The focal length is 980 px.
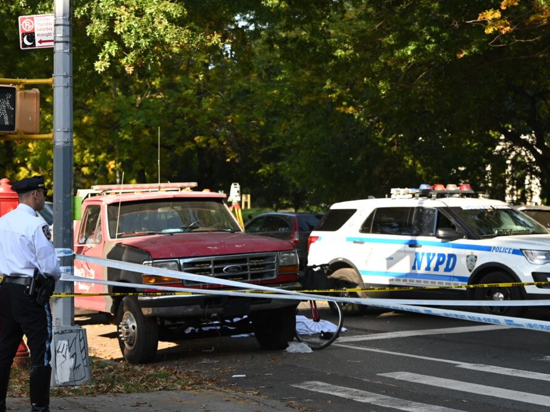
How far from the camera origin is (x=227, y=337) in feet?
43.3

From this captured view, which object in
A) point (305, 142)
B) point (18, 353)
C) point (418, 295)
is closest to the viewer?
point (18, 353)

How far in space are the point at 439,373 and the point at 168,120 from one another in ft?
83.0

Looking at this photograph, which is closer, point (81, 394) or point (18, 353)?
point (81, 394)

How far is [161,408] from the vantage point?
8224mm

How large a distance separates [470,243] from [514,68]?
11.5m

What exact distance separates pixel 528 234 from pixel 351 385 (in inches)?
235

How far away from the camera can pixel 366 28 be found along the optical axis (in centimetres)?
2460

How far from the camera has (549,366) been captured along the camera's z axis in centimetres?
1059

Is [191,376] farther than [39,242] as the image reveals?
Yes

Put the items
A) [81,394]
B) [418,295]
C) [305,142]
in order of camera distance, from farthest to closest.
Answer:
[305,142] > [418,295] > [81,394]

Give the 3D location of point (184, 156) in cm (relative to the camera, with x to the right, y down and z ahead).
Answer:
(-442, -241, 4828)

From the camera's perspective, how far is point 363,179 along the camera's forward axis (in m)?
34.1

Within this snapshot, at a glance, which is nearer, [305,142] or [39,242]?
[39,242]

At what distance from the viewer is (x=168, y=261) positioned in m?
10.9

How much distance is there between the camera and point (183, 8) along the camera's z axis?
18.3 meters

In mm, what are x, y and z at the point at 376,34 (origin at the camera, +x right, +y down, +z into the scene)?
(2389, -4056, 23169)

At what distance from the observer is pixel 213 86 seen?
36424 millimetres

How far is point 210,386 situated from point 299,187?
3047cm

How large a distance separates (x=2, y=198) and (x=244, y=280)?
2834mm

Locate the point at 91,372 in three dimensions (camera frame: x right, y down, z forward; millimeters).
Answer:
(-1879, 1705, 10134)

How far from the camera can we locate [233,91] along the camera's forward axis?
123ft

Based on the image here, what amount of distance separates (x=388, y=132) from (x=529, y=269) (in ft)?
50.4
